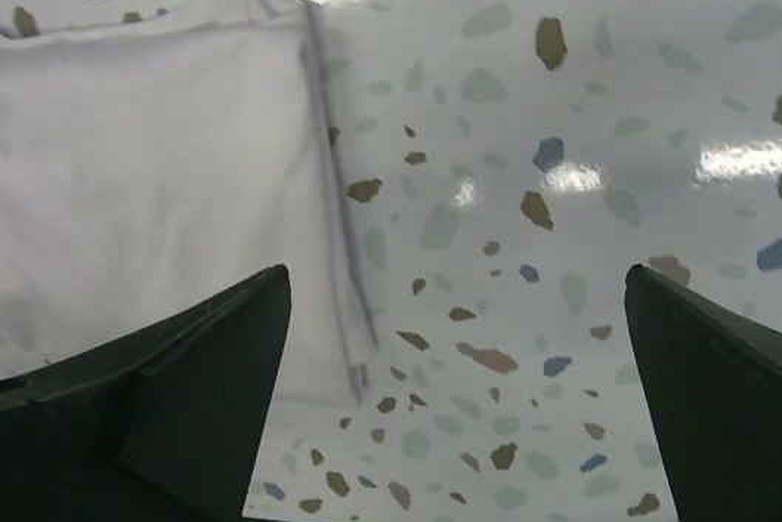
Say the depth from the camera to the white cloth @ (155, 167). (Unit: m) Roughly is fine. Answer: About 0.31 m from the camera.
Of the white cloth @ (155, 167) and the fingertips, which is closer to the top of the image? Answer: The white cloth @ (155, 167) is closer to the top edge than the fingertips.
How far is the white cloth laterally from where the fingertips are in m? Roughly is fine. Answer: 0.16 m left.
